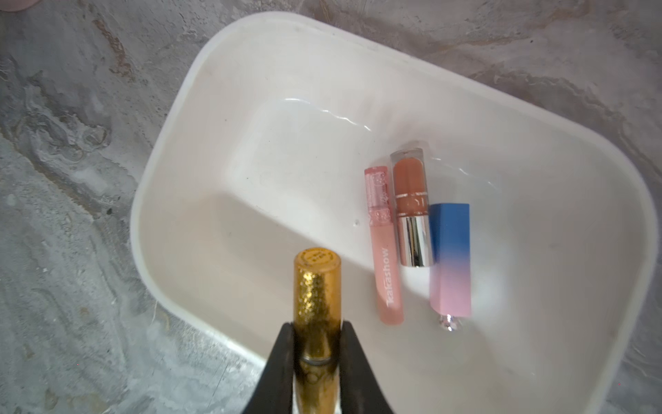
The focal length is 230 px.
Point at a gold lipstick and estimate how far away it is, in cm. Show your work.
Location: (316, 324)
Edges: (294, 330), (340, 330)
Span in the image = 340 − 294 = 46 px
True span ≈ 1.7 cm
Depth = focal length × true span / span in the image = 230 × 1.7 / 46 = 8.5 cm
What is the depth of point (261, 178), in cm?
19.0
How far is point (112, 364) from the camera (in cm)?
19.4
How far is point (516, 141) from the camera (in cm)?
14.0
